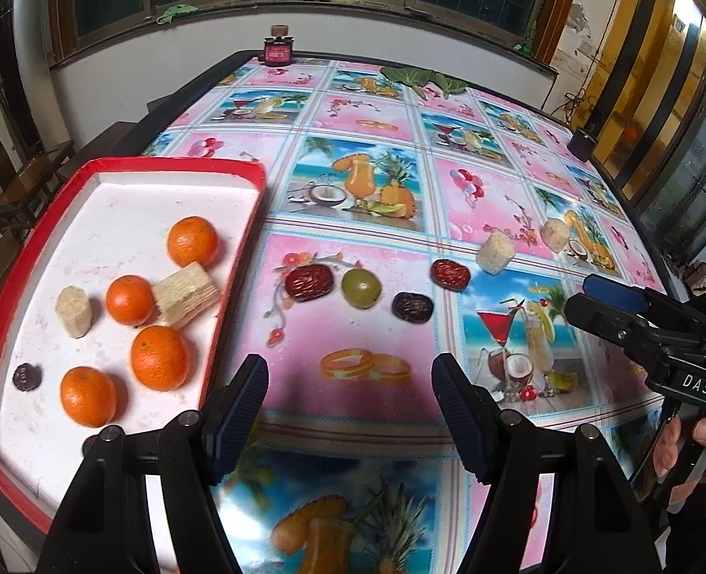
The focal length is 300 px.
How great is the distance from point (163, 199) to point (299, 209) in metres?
0.126

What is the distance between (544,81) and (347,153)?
147.0 centimetres

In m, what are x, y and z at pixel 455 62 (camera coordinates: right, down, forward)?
(0.469, -1.011, 0.992)

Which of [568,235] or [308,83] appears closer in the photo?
[568,235]

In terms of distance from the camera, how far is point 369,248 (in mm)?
224

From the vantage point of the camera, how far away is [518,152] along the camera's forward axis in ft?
1.234

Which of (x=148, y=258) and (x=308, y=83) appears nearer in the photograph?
(x=148, y=258)

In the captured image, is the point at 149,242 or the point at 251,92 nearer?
the point at 149,242

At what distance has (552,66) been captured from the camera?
34.77 inches

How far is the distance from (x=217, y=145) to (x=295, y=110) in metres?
0.124

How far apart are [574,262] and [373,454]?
28.4cm

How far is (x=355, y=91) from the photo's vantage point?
1.337 feet

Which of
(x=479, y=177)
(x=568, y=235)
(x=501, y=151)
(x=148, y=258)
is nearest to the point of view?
(x=148, y=258)

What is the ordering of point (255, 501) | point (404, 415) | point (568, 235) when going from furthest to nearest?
point (568, 235)
point (404, 415)
point (255, 501)

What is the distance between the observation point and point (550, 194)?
32.5cm

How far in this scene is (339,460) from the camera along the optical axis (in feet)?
0.461

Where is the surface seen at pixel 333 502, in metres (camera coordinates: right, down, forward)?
(-0.010, 0.114, 0.126)

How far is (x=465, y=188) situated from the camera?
0.288m

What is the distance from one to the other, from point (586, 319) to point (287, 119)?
14.36 inches

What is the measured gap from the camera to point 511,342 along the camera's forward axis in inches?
7.67

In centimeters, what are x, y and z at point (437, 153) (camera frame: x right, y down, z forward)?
(10.2, -15.9, 31.7)

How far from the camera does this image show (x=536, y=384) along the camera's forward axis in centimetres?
17.7

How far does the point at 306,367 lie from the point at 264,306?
1.94 inches
